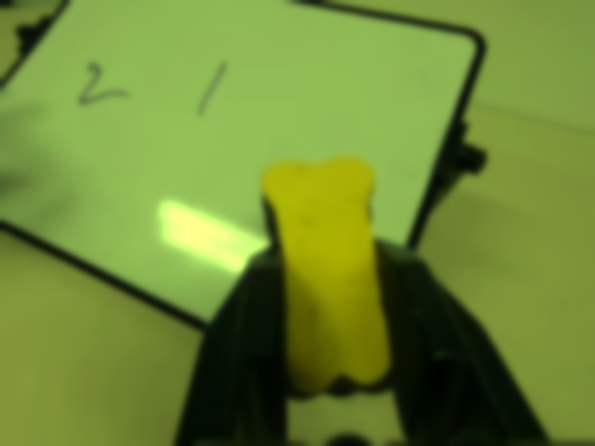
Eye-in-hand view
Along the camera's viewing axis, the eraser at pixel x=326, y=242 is 96 mm out.
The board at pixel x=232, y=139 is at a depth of 200 mm.
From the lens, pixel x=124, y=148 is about 208 mm away.
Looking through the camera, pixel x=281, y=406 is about 66 mm away.
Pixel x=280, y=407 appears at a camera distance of 65 mm.
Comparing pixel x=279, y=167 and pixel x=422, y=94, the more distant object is pixel x=422, y=94.
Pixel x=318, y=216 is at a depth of 101 mm.
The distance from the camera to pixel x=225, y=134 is 202 mm.
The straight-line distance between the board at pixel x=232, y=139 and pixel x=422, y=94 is 104 mm.
